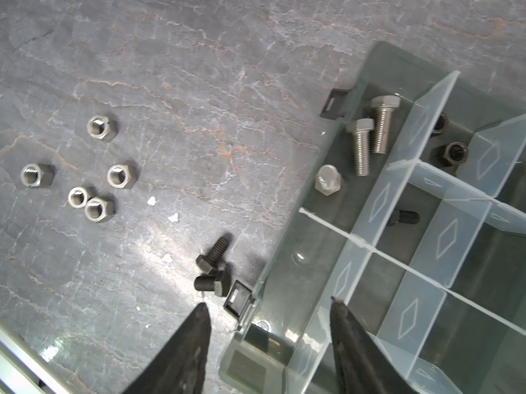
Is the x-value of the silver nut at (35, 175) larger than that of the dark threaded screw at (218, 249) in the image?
no
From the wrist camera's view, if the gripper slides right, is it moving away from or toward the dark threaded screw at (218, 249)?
away from
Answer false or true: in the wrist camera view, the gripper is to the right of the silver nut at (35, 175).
true
